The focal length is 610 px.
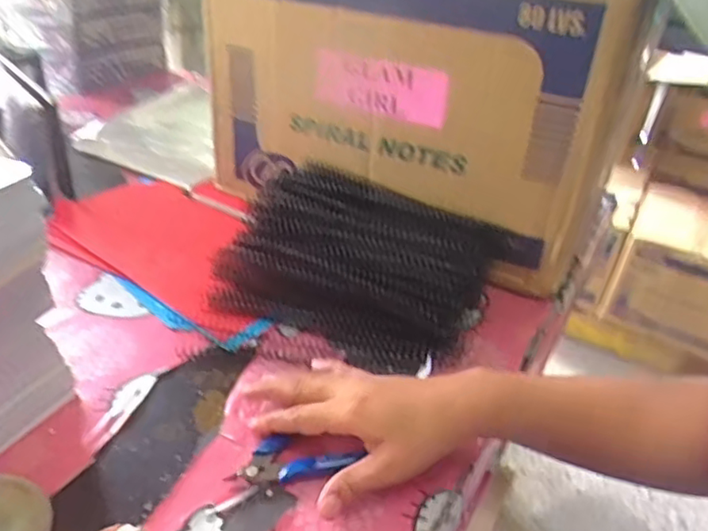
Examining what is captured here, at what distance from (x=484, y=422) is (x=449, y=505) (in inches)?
2.29

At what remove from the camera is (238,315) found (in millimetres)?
535

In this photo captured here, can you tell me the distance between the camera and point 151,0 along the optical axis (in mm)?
1123

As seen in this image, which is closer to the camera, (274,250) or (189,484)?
(189,484)

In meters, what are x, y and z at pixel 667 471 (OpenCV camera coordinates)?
(0.210, 0.138, 0.411)

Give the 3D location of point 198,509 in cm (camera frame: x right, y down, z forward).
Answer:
(-9.7, 15.3, 38.3)

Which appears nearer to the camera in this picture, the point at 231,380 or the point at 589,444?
the point at 589,444

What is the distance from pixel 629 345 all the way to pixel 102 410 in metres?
1.639

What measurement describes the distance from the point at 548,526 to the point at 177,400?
115.1 centimetres

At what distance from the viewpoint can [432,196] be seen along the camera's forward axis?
0.617m

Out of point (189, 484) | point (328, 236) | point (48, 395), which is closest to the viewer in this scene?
point (189, 484)

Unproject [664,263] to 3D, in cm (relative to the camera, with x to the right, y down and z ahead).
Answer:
(83.6, -0.5, 165.2)

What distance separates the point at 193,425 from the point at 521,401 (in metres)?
0.231

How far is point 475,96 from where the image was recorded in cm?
54.2

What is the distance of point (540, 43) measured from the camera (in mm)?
501

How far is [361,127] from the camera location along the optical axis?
0.600 m

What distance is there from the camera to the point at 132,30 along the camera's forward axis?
3.425 feet

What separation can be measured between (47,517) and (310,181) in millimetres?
369

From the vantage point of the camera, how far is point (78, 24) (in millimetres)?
957

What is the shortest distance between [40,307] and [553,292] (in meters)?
0.455

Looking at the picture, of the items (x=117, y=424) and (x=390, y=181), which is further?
(x=390, y=181)

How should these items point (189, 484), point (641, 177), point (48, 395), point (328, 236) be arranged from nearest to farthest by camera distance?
point (189, 484) → point (48, 395) → point (328, 236) → point (641, 177)

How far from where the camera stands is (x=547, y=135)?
514mm
